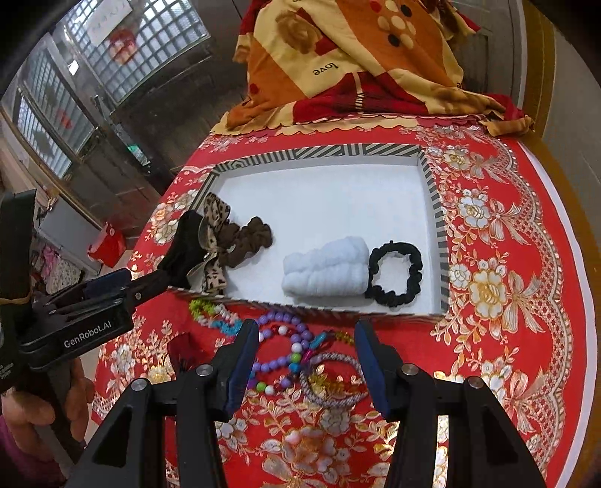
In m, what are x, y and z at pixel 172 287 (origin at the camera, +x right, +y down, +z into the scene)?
(-0.157, 0.025, 0.247)

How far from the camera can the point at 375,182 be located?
28.2cm

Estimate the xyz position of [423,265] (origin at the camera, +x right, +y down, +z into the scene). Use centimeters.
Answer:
(12.3, -0.1, 21.4)

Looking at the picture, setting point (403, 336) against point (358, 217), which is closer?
point (403, 336)

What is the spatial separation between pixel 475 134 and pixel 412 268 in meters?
0.338

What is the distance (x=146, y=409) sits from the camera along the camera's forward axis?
5.1 cm

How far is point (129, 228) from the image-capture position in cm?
173.6

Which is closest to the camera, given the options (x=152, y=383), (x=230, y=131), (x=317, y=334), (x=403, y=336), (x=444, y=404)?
(x=444, y=404)

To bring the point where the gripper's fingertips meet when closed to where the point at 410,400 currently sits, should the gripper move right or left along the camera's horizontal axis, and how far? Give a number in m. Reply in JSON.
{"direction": "right", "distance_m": 0.033}

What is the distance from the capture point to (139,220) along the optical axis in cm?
151.4

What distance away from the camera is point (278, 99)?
1.415 feet

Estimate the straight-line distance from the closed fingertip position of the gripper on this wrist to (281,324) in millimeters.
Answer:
105

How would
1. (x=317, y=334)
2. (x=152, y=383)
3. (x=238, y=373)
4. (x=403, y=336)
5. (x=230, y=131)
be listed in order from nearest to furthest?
(x=238, y=373) < (x=403, y=336) < (x=317, y=334) < (x=152, y=383) < (x=230, y=131)

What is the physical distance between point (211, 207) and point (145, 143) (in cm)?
108.5

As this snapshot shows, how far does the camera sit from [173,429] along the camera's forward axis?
0.198 m

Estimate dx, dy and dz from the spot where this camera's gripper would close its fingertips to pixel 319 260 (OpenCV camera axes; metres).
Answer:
(0.013, -0.042, 0.079)

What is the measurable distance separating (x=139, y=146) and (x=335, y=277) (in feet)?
4.316

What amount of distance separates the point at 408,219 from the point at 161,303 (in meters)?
0.352

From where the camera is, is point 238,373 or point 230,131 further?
point 230,131

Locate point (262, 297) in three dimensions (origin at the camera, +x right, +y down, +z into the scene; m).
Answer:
(-0.044, 0.034, 0.249)

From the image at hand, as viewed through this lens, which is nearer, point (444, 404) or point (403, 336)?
point (444, 404)

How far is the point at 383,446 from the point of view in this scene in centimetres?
14.7

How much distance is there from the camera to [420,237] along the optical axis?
0.752ft

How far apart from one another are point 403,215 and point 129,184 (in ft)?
5.124

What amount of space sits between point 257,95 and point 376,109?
288 mm

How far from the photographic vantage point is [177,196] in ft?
1.367

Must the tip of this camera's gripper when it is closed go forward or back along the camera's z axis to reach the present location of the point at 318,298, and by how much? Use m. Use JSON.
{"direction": "forward", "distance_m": 0.099}
